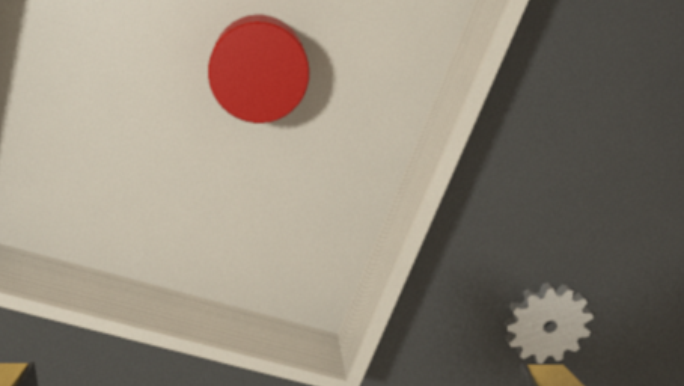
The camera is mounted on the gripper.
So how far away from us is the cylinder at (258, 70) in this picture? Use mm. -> It's 300 mm away.
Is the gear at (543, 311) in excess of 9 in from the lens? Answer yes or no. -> Yes.
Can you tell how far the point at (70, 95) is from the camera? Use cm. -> 32.5 cm from the camera.
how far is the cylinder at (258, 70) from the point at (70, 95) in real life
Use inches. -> The distance is about 3.9 in.
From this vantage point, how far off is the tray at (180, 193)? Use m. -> Its depth is about 0.349 m.
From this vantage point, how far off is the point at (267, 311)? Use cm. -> It's 37.9 cm away.
